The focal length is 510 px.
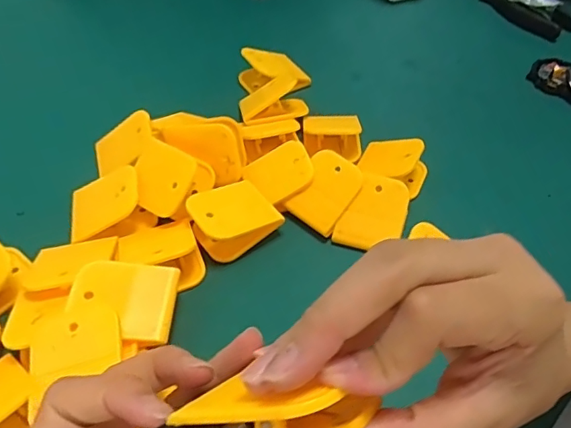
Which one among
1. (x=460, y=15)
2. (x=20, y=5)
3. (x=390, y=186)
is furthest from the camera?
(x=20, y=5)

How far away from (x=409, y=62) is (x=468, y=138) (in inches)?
4.12

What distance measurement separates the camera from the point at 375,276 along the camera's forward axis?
0.476 ft

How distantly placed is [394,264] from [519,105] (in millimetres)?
409

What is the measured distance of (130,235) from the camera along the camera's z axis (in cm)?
37.6

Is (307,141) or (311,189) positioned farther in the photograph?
(307,141)

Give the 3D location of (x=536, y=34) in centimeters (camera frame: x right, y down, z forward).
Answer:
(28.5, -20.6, 54.2)

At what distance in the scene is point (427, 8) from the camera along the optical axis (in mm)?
574

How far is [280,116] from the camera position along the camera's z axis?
43.8 centimetres

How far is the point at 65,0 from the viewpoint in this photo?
0.624 m

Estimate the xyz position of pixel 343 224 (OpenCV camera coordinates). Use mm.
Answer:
(43, 8, 367)

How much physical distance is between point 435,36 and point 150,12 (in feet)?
1.089

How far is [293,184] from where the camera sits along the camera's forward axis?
384 millimetres

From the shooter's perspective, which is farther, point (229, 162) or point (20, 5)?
point (20, 5)

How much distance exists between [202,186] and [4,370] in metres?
0.163

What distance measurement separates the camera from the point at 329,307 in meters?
0.145

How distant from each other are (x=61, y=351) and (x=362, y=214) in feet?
0.656

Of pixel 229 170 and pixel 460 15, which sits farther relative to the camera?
pixel 460 15

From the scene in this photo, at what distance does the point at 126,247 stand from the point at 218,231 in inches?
2.32

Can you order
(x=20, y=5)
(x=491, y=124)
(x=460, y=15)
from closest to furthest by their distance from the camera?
(x=491, y=124) → (x=460, y=15) → (x=20, y=5)

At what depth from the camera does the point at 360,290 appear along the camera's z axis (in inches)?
5.69

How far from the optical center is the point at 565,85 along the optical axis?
1.491 feet

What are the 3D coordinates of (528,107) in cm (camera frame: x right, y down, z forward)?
(24.3, -10.7, 47.6)
